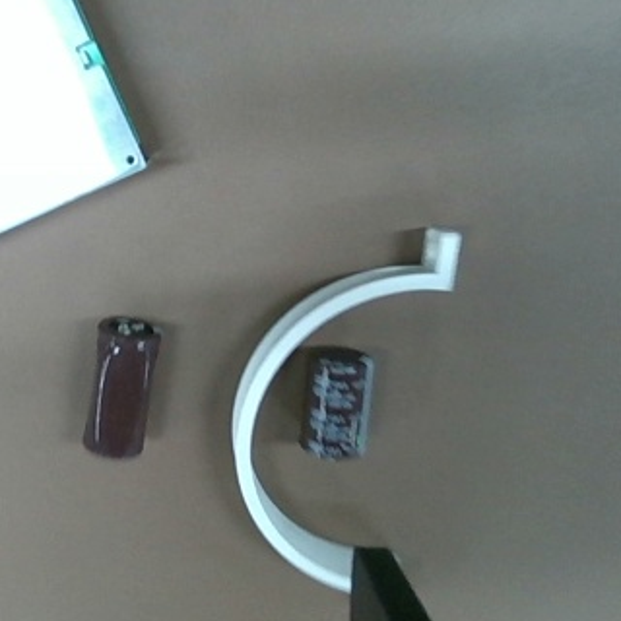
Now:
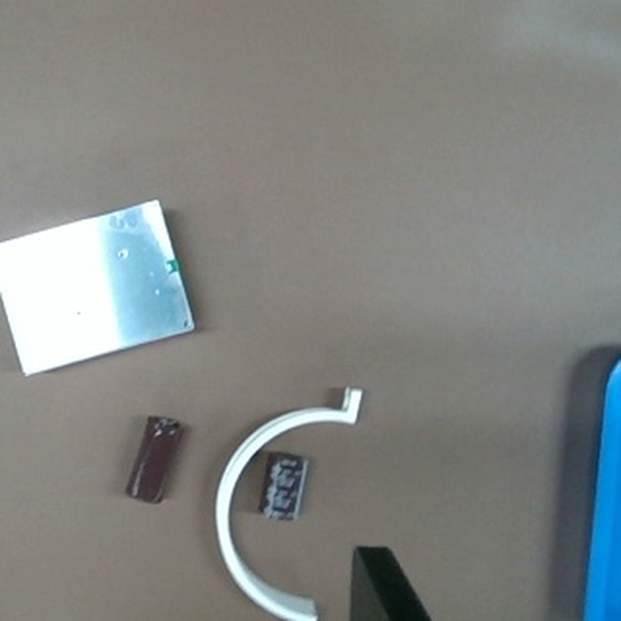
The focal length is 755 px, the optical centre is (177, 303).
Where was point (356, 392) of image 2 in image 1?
[448, 238]
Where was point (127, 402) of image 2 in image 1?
[62, 299]
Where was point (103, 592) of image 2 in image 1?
[81, 578]
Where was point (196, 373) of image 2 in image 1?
[171, 237]
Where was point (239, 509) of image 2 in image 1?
[271, 440]
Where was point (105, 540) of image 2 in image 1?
[70, 508]
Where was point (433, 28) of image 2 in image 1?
out of view
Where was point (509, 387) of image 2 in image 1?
out of view
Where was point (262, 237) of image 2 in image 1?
out of view
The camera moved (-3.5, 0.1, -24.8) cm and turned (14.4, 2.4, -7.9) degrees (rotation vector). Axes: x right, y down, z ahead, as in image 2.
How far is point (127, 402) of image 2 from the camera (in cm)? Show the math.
Same point in image 1: (62, 299)
Lens distortion: small
Without the rotation = (62, 299) rotated by (-14.4, -2.4, 7.9) degrees = (14, 474)
Parallax in x = 14 − 127 = -113 px
Pixels from centre = 14 − 177 = -163 px
Depth = (focal length × move right − pixels from centre × move ahead) / parallax = (755 × (-3.5) − (-163) × (-24.8)) / (-113) = (-2642.5 − 4042.4) / (-113) = -6684.9 / (-113) = 59.2 cm
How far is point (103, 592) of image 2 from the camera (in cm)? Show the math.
Same point in image 1: (81, 578)
Lens distortion: small
Without the rotation = (81, 578) rotated by (-14.4, -2.4, 7.9) degrees = (-24, 801)
Parallax in y = 801 − 592 = 209 px
Pixels from centre = 801 − 303 = 498 px
Depth = (focal length × move down − pixels from centre × move ahead) / parallax = (755 × 0.1 − 498 × (-24.8)) / 209 = (75.5 − (-12350.4)) / 209 = 12425.9 / 209 = 59.5 cm
